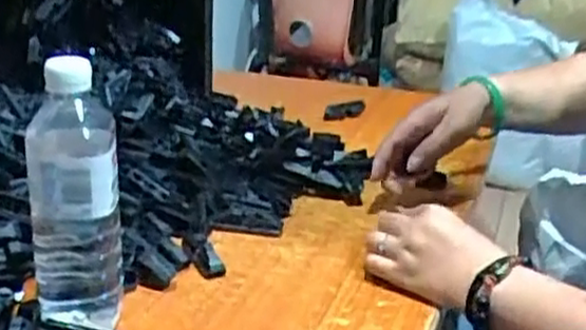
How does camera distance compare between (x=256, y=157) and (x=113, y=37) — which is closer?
(x=256, y=157)

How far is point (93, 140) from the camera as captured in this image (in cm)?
57.3

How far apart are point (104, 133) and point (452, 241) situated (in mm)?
305

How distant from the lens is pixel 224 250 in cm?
73.2

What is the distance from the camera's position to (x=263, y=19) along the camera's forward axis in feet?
9.466

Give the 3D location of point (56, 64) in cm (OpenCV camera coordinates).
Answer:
(-16.8, -7.1, 54.2)

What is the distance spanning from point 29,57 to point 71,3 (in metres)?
0.107

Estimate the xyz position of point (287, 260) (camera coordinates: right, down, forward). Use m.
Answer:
(-0.005, 0.093, 0.743)

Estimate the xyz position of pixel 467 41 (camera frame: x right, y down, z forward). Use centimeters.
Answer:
(62.8, -44.6, 278.5)

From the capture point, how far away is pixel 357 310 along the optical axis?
65.4 centimetres

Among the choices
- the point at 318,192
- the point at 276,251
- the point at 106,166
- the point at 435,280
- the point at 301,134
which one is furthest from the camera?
the point at 301,134

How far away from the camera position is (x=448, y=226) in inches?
26.56

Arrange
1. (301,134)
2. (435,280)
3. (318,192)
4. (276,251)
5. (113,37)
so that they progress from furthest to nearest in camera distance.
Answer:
1. (113,37)
2. (301,134)
3. (318,192)
4. (276,251)
5. (435,280)

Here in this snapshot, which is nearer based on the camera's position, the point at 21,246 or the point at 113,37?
the point at 21,246

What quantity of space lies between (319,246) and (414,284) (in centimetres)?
14.0

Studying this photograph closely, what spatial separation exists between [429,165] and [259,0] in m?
1.943

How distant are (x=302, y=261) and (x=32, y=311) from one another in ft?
0.848

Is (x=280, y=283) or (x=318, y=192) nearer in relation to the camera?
(x=280, y=283)

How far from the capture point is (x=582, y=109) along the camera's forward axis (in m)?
0.997

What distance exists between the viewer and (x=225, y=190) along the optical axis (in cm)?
82.0

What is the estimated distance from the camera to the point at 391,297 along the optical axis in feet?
2.209

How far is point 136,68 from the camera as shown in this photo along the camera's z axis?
109.2 cm

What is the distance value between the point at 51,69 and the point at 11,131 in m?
0.335
